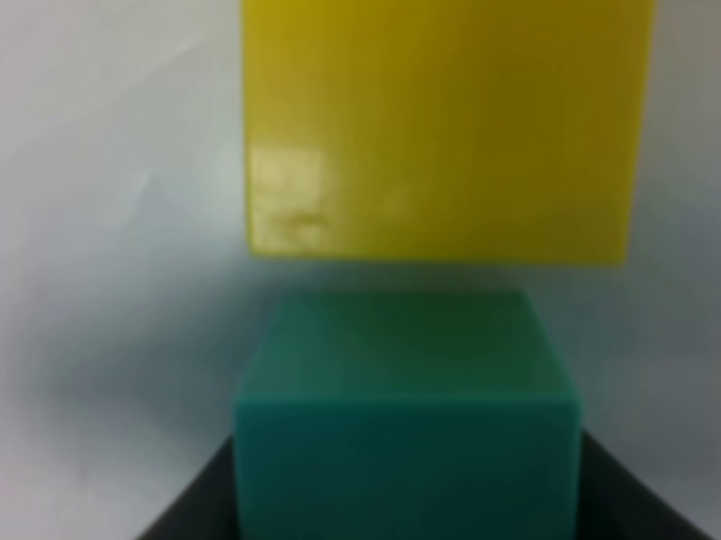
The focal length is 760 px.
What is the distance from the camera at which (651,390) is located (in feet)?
0.436

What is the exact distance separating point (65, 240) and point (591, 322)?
0.303 feet

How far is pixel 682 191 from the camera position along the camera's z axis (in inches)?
4.91

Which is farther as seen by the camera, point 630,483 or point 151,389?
point 151,389

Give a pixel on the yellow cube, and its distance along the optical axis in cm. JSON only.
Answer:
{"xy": [450, 109], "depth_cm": 9.6}

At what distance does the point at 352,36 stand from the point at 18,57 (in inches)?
2.49

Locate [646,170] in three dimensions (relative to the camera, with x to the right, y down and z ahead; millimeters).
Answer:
(47, -16, 124)

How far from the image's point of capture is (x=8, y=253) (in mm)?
134

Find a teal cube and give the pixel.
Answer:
(406, 457)

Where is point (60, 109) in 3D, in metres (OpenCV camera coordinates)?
(-0.050, -0.027, 0.128)

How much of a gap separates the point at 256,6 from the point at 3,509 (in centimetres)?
10.9

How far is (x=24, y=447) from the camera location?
0.472 ft

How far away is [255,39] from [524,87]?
0.034 metres

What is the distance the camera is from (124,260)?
0.134 m

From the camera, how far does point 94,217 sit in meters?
0.132

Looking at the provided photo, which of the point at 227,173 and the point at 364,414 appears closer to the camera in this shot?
the point at 364,414

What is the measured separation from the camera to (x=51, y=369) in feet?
0.459

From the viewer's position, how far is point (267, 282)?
0.439 ft

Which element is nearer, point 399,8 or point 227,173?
point 399,8
